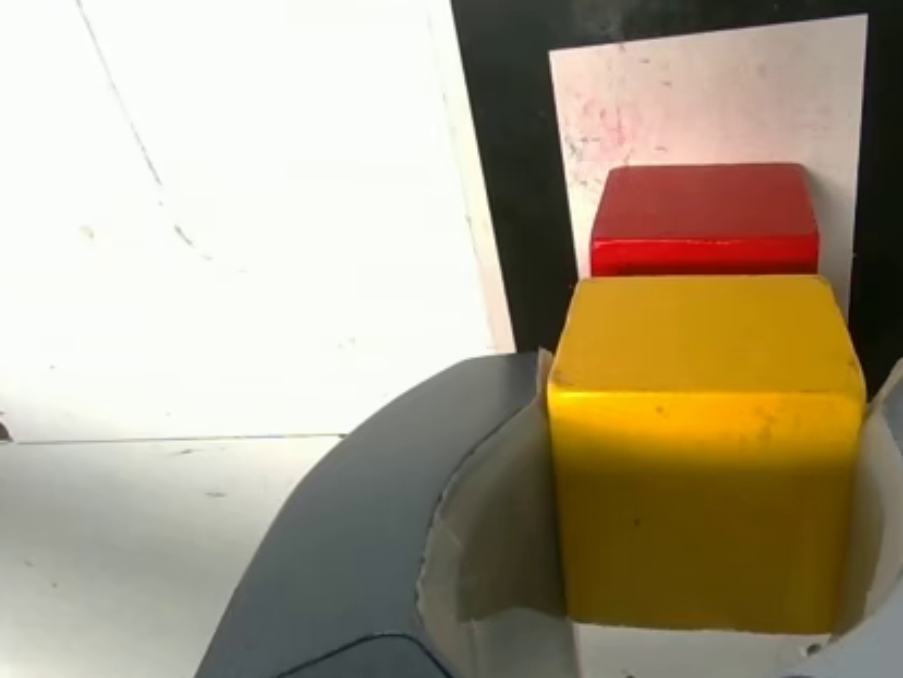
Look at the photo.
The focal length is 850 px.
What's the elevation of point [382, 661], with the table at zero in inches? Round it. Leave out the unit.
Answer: 5
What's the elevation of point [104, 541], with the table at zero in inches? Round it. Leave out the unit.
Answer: 0
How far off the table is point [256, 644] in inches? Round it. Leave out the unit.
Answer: 5
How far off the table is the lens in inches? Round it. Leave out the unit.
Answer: 7
